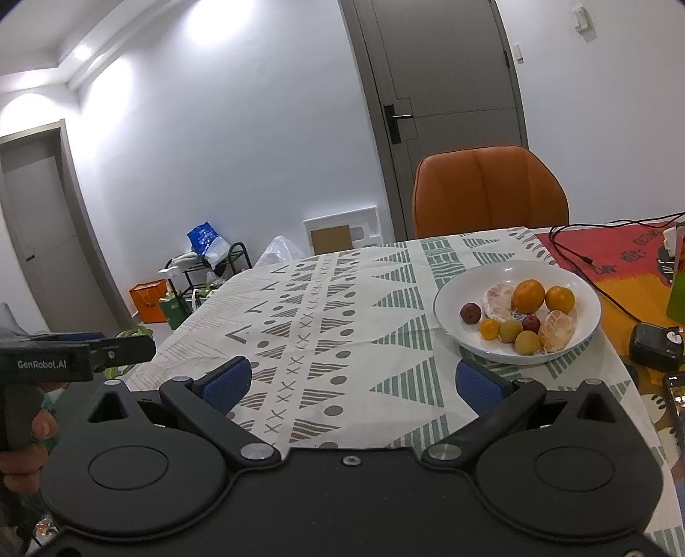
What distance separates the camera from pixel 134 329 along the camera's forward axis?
2.28 meters

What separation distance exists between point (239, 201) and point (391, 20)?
1416 millimetres

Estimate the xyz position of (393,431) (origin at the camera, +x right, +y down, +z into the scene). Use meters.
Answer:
(0.036, 0.128, 0.255)

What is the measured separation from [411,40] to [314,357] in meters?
1.71

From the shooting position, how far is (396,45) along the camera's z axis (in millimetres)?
1349

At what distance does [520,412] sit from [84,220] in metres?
2.90

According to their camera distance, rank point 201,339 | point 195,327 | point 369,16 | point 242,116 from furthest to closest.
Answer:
point 242,116 → point 369,16 → point 195,327 → point 201,339

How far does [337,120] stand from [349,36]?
0.51 meters

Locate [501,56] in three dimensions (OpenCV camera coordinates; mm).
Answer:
(808, -1232, 1271)

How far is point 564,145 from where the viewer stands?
1.06 meters

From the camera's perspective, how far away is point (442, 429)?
0.796 ft

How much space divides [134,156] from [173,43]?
873mm

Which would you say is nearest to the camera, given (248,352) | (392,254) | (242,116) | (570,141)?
(248,352)

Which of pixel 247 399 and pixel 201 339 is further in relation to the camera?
pixel 201 339

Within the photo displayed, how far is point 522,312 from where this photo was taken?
34.2 centimetres

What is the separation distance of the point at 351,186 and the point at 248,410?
1594 millimetres

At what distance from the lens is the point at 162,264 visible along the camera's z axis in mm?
2168

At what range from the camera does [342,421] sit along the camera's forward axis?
27.7 cm

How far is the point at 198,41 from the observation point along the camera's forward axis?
1.42m

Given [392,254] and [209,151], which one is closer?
[392,254]

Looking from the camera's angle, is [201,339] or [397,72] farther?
[397,72]

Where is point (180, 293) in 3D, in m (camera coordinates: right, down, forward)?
(-1.240, 0.072, 2.073)

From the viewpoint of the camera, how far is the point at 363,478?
0.05 m
